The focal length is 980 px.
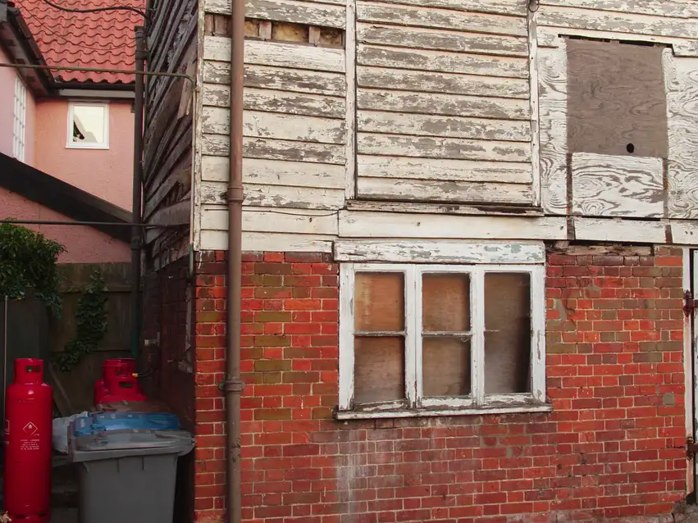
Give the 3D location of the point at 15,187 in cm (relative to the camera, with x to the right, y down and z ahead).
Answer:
(-460, -104, 1378)

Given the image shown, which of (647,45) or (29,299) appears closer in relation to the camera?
(647,45)

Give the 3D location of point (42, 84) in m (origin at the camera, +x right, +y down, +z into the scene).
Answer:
(-5.60, -3.26, 18.13)

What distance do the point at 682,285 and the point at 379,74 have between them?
308 centimetres

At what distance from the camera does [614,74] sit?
7991 mm

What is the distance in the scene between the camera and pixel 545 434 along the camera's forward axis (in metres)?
7.68

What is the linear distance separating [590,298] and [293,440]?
8.67 ft

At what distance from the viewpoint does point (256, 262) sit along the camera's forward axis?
7.13 metres

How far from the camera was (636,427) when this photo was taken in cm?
789

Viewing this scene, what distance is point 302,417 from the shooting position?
23.5 ft

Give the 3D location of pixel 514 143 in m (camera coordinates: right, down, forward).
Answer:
(1.33, -0.95, 7.73)

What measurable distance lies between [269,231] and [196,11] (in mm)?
1822

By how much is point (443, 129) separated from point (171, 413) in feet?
10.0

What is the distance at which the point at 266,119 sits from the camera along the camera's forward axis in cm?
721

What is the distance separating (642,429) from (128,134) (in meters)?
13.4

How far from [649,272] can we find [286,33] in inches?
139

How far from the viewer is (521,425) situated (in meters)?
7.63

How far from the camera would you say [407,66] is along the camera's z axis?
24.7 feet

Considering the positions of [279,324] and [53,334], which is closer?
[279,324]

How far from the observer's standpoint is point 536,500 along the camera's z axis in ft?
25.1
